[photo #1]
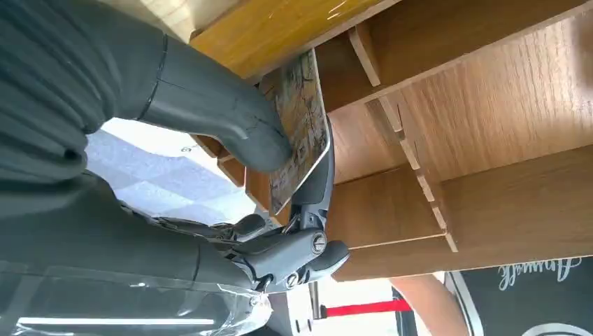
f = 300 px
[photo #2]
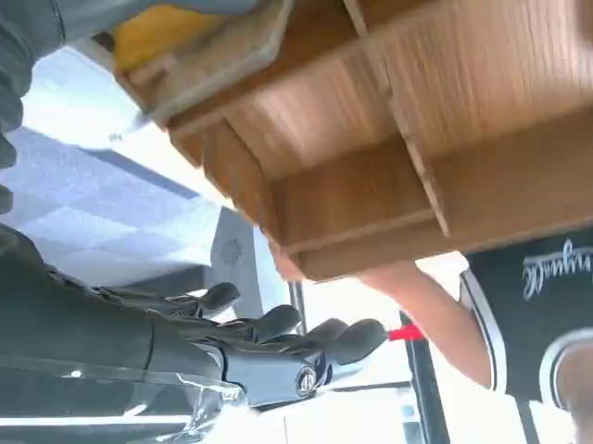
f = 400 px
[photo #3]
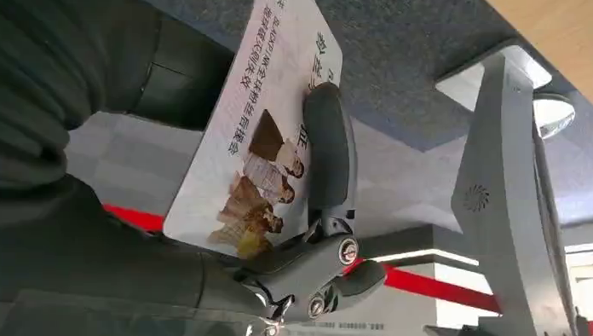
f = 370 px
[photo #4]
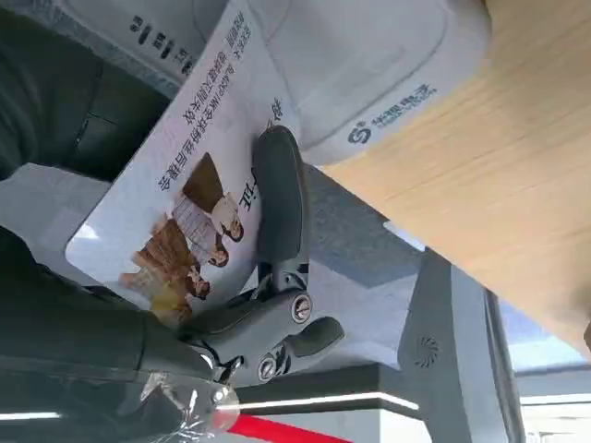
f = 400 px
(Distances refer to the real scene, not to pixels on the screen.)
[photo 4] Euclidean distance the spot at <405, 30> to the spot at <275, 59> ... 4 centimeters.
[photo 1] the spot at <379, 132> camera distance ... 20 centimeters.
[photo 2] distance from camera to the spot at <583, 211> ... 20 centimeters.
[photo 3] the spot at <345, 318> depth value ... 274 centimeters.
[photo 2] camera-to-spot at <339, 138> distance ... 24 centimeters.
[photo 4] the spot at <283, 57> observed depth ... 13 centimeters.
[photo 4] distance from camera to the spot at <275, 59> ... 13 centimeters.
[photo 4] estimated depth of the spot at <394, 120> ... 15 centimeters.
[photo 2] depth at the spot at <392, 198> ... 23 centimeters.
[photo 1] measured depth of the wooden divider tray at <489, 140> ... 19 centimeters.
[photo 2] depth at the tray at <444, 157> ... 24 centimeters.
